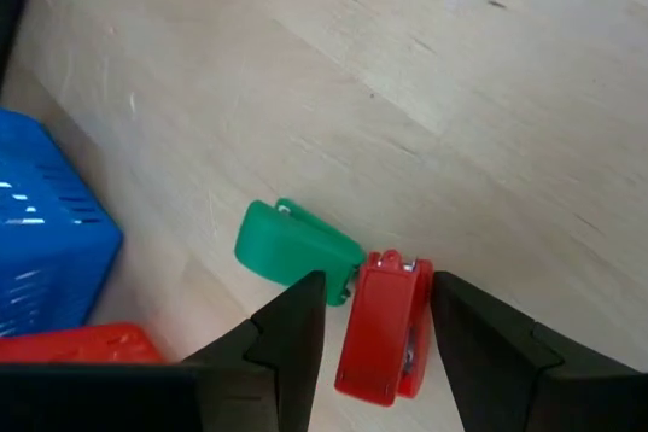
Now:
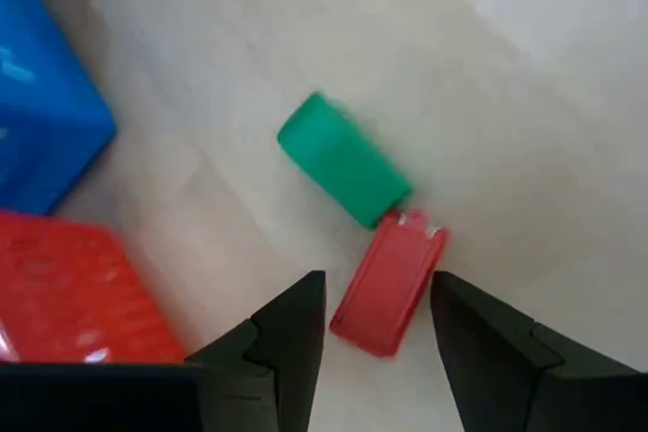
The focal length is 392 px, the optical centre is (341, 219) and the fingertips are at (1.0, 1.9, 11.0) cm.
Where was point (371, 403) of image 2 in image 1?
out of view
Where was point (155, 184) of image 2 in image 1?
[160, 278]
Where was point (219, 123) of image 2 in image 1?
[197, 222]
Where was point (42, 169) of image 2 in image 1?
[68, 289]
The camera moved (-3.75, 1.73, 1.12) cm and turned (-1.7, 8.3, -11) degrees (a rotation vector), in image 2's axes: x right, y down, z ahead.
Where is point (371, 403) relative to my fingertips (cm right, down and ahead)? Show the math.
Same point in image 1: out of view, so can't triangulate
Depth ≈ 12.4 cm
Right of the camera = (x - centre x) × depth / focal length = (371 - 341) × 12.4 / 392 = 0.9 cm
Down from the camera = (y - centre y) × depth / focal length = (403 - 219) × 12.4 / 392 = 5.8 cm
From the fingertips = (right, down, depth) - fingertips = (0.9, 5.8, 12.4) - (1.0, 1.9, 11.0) = (-0.1, 3.9, 1.4) cm
Between the fingers? no
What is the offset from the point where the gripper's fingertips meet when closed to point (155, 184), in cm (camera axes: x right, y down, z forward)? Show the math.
Same point in image 1: (160, 278)
Lens distortion: small
With the camera's turn undone = (160, 278) rotated by (1.7, -8.3, 11) degrees = (79, 226)
Parallax in x = 79 - 155 = -76 px
Pixels from centre = 79 - 341 = -262 px
Depth = (focal length × move right - pixels from centre × move ahead) / parallax = (392 × (-3.75) - (-262) × 1.12) / (-76) = (-1470 - (-293.44)) / (-76) = -1176.56 / (-76) = 15.5 cm
Right of the camera = (x - centre x) × depth / focal length = (155 - 341) × 15.5 / 392 = -7.4 cm
Down from the camera = (y - centre y) × depth / focal length = (184 - 219) × 15.5 / 392 = -1.4 cm
From the fingertips = (right, down, depth) - fingertips = (-7.4, -1.4, 15.5) - (1.0, 1.9, 11.0) = (-8.4, -3.3, 4.5) cm
Between the fingers? no
